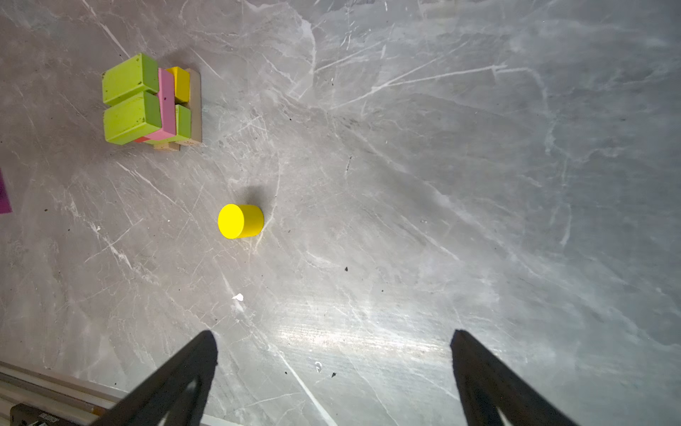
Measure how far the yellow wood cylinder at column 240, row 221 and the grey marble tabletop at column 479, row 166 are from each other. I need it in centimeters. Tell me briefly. That's roughly 20.1 cm.
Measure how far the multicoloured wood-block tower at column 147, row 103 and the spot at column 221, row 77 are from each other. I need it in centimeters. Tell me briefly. That's roughly 8.0 cm.
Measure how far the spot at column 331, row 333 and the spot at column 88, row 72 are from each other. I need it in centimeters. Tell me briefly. That's roughly 48.2 cm.
